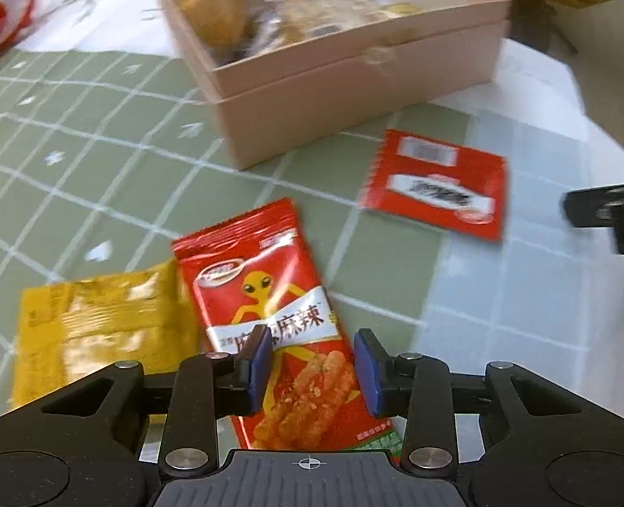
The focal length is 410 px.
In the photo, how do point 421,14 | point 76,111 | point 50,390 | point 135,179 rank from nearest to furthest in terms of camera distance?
point 50,390
point 421,14
point 135,179
point 76,111

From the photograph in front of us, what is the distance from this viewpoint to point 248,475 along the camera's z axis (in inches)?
2.29

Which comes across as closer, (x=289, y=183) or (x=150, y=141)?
(x=289, y=183)

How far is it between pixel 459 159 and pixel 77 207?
22.9cm

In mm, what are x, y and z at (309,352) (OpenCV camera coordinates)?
(-1, 40, 163)

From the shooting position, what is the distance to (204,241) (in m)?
0.20

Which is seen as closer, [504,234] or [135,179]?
[504,234]

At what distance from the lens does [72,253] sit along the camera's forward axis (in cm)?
20.8

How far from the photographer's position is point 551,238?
0.639 ft

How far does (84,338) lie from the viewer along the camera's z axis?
15.9cm

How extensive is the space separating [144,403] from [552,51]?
2.17m

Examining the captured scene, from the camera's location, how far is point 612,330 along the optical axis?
0.17 m

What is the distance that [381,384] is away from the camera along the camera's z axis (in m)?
0.10

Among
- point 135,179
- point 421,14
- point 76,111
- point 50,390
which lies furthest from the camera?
point 76,111

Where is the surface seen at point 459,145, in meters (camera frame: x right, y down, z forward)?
(0.086, -0.063, 0.227)

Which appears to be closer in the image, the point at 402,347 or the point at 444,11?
the point at 402,347

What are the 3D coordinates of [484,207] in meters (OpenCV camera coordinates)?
(0.091, -0.024, 0.204)

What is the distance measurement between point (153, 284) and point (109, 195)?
0.282 feet

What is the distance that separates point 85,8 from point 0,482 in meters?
0.53

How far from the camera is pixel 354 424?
149mm

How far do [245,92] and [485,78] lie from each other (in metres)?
0.18

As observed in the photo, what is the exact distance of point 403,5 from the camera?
27.8cm
